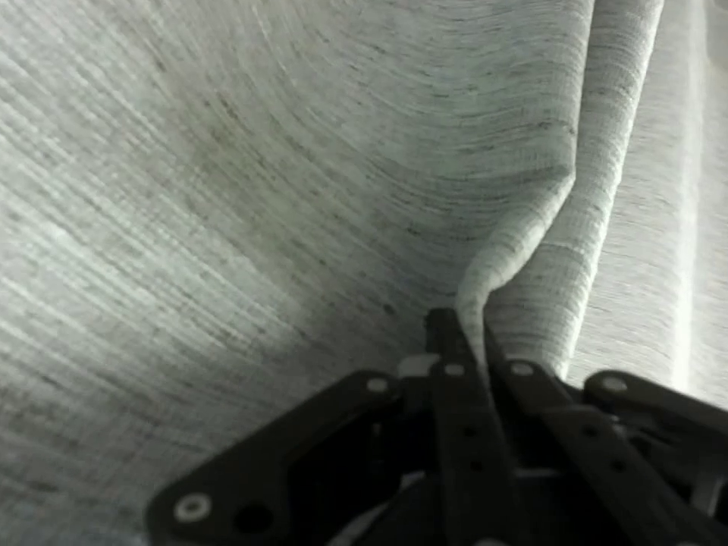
Camera-to-spot at pixel (588, 424) range in cm?
=> 10.0 cm
Is the separation between the spot at pixel (534, 390) and the camera under 30 cm? Reply YES or NO.
=> YES
Tell me the distance between the spot at pixel (534, 390) and the spot at pixel (428, 393). Measure in cm.
=> 2.3 cm
